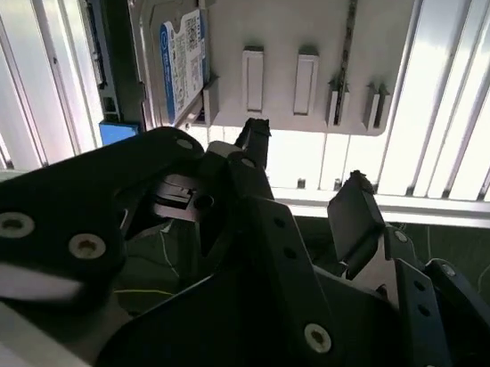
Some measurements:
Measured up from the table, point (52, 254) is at 0.286 metres.
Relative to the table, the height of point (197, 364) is 0.295 metres.
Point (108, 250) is 0.282 metres above the table.
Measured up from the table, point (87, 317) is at 0.289 metres.
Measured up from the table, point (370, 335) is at 0.279 metres.
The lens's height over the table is 0.328 metres.
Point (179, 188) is 0.242 metres above the table.
